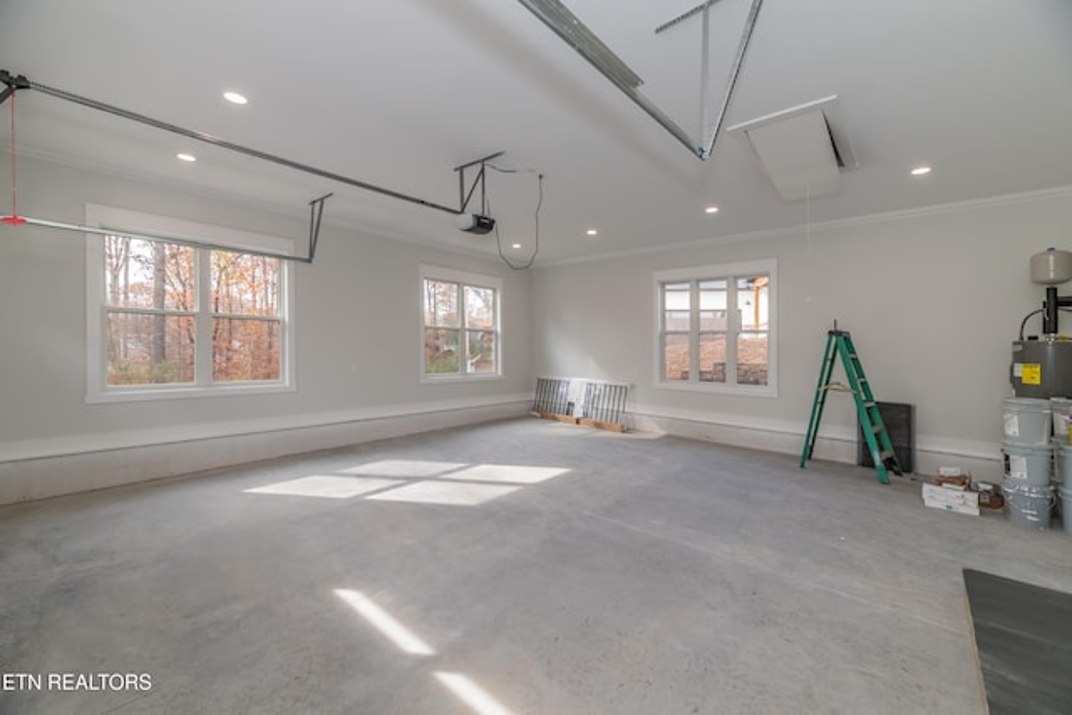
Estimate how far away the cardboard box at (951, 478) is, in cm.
386.8
